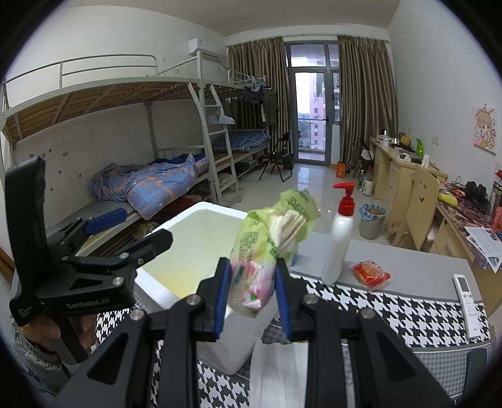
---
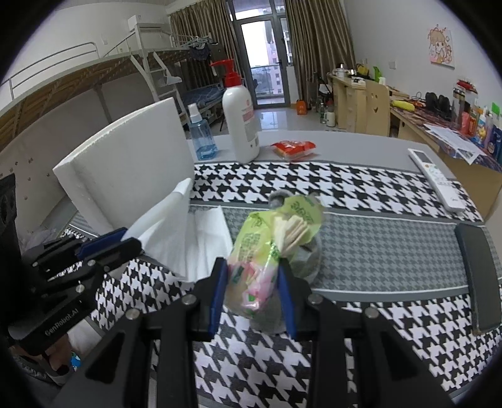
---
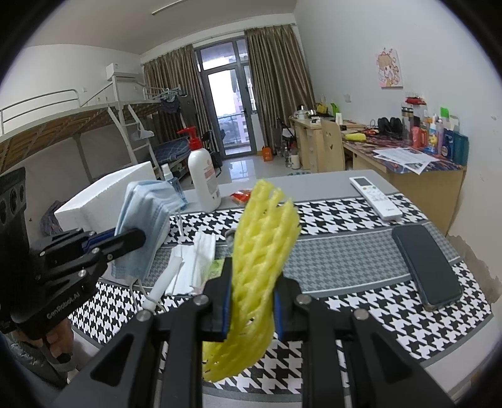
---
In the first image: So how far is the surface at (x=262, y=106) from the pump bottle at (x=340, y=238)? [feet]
Straight line: 10.6 feet.
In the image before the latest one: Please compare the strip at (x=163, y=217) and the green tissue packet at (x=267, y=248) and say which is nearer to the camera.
That's the green tissue packet.
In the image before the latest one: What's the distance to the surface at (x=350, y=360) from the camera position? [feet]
Roughly 0.3 feet.
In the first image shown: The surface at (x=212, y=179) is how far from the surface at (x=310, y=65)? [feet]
Approximately 9.7 feet.
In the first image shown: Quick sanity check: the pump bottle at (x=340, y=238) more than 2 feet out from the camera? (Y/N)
N
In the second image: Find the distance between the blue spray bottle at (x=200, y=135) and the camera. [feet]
Somewhere near 1.2 feet.
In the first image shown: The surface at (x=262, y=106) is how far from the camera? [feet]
The depth is 9.6 feet.
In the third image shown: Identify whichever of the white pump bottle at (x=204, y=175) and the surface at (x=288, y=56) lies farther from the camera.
The farther one is the surface at (x=288, y=56).
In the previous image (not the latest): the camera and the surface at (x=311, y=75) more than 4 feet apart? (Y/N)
Y
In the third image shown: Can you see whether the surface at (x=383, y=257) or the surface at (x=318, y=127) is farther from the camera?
The surface at (x=318, y=127), I'd say.
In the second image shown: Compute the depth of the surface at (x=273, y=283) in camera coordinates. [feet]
Approximately 0.3 feet.
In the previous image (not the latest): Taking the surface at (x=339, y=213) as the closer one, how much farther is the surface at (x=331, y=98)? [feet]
That's about 6.7 feet.
